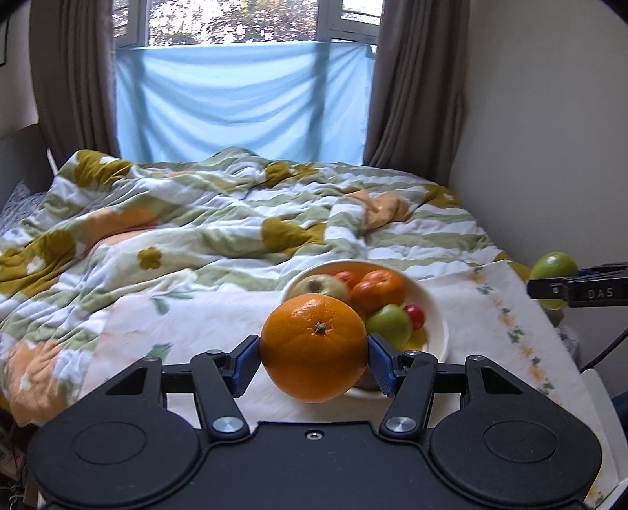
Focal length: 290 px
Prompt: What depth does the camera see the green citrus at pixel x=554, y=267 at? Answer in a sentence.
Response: The scene depth at the green citrus at pixel x=554, y=267 is 20.0 cm.

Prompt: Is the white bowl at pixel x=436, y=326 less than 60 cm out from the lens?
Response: yes

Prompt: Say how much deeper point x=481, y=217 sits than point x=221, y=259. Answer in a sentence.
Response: The front-to-back separation from point x=221, y=259 back to point x=481, y=217 is 40.7 cm.

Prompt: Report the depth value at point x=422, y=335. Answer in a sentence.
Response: Judging by eye, point x=422, y=335 is 32.9 cm from the camera.

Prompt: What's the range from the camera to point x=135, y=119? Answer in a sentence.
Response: Point x=135, y=119 lies at roughly 114.4 cm from the camera.

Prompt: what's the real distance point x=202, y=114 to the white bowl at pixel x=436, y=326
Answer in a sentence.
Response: The distance of point x=202, y=114 from the white bowl at pixel x=436, y=326 is about 142.2 cm.

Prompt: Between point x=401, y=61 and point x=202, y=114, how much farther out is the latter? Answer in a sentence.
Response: Point x=202, y=114 sits deeper in the scene than point x=401, y=61, by 19.9 cm.

